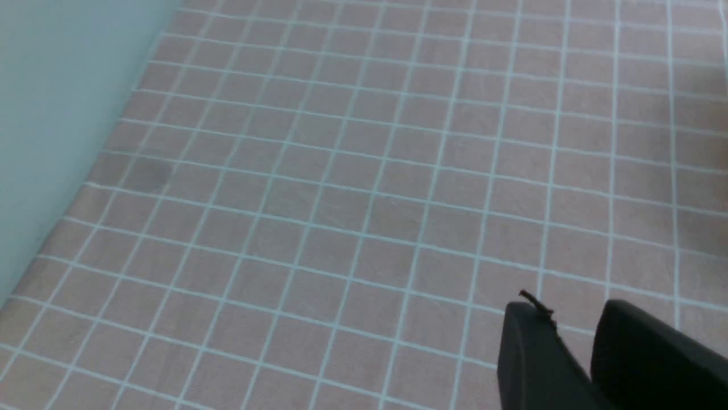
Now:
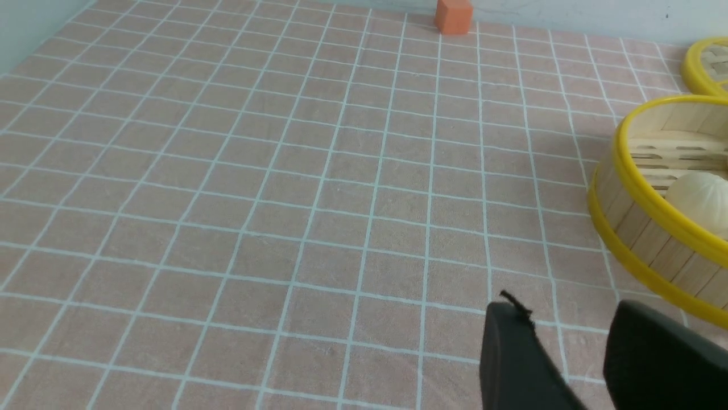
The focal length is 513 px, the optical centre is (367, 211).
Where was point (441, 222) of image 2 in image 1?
[564, 181]
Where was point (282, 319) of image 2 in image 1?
[411, 278]
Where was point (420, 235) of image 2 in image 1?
[540, 196]
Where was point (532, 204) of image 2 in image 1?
[666, 159]
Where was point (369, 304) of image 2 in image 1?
[488, 268]
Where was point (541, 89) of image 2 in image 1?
[695, 7]
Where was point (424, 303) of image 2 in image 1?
[541, 270]
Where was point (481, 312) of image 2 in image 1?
[597, 282]
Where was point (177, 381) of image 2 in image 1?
[329, 329]
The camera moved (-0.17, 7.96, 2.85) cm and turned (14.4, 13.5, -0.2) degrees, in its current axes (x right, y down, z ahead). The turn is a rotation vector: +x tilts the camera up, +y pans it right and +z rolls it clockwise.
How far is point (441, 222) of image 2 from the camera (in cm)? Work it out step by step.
Same point in image 1: (564, 181)
Lens distortion: small
Without the rotation = (564, 181) rotated by (-14.4, -13.5, 0.2) degrees = (436, 310)
Parallax in y = 310 - 222 = 88 px
Pixels from centre = 310 - 211 = 99 px
Depth = (focal length * move down - pixels from centre * move ahead) / parallax = (513 * 7.96 - 99 * 2.85) / 88 = (4083.48 - 282.15) / 88 = 3801.33 / 88 = 43.2 cm
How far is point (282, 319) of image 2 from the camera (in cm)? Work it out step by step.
Same point in image 1: (411, 278)
Lens distortion: small
Without the rotation = (411, 278) rotated by (-14.4, -13.5, 0.2) degrees = (287, 418)
Parallax in y = 418 - 319 = 99 px
Pixels from centre = 418 - 211 = 207 px
Depth = (focal length * move down - pixels from centre * move ahead) / parallax = (513 * 7.96 - 207 * 2.85) / 99 = (4083.48 - 589.95) / 99 = 3493.53 / 99 = 35.3 cm
